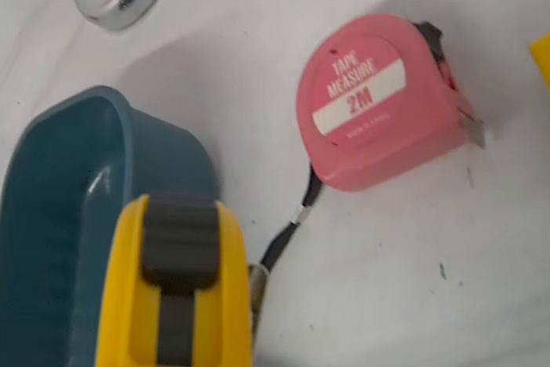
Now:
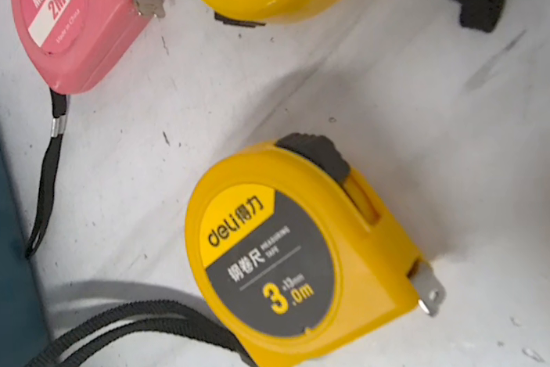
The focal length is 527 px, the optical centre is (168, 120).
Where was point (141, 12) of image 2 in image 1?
[463, 136]
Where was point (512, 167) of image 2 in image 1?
out of view
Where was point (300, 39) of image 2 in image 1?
out of view
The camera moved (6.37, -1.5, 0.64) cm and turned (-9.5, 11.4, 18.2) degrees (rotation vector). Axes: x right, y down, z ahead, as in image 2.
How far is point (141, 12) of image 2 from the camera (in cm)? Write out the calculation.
Same point in image 1: (463, 136)
Lens distortion: small, but non-square pixels can throw off triangulation
Depth ≈ 17.6 cm
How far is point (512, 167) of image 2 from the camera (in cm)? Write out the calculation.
Same point in image 1: out of view, so can't triangulate
Depth ≈ 12.0 cm
